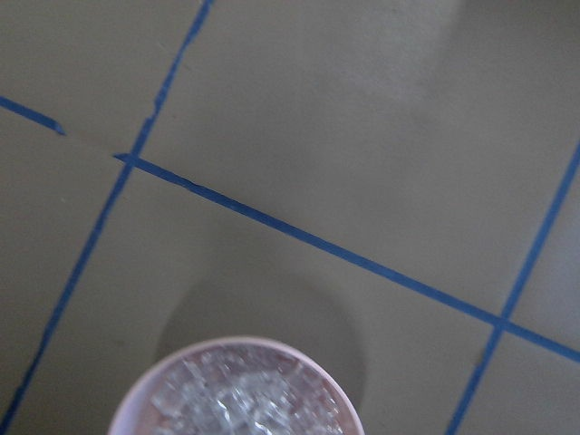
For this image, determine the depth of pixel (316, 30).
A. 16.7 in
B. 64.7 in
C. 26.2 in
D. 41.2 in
A
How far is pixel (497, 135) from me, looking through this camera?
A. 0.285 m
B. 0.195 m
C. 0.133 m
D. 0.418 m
D
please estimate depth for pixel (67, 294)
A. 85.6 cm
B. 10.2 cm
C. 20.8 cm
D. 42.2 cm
D
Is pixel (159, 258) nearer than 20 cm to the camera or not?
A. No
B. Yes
A
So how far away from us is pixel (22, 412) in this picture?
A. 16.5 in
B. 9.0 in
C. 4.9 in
A
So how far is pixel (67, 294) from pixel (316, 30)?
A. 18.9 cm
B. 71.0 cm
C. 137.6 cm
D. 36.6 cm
D
